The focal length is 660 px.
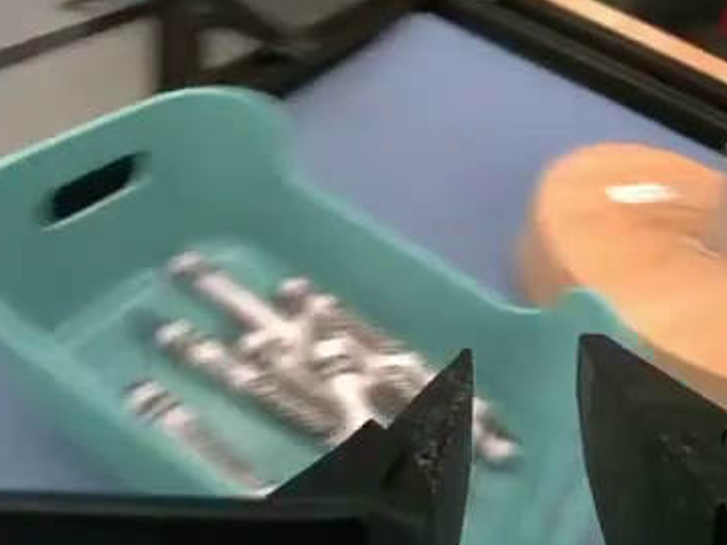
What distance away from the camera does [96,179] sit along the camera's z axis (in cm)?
20.1

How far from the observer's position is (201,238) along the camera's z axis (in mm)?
228

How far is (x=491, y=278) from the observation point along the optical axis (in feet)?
0.839

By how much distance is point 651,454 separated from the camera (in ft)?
0.222

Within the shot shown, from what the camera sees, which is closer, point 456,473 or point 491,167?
point 456,473

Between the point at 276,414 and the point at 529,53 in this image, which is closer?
the point at 276,414

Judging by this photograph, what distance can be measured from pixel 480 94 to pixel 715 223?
16.0 centimetres

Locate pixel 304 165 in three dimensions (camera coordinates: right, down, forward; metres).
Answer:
(-0.024, -0.046, 0.284)

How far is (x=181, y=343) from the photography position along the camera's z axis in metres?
0.204

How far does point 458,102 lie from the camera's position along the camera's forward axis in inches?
13.52

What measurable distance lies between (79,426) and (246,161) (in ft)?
0.309

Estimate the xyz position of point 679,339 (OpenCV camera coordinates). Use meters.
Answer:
(0.105, 0.022, 0.208)

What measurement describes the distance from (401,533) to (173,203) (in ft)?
0.605

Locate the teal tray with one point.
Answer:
(100, 264)

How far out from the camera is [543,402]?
0.192m

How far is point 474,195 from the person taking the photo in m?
0.291

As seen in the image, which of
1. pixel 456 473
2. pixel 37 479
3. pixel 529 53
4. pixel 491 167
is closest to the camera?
pixel 456 473

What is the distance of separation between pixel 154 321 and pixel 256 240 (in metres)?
0.042
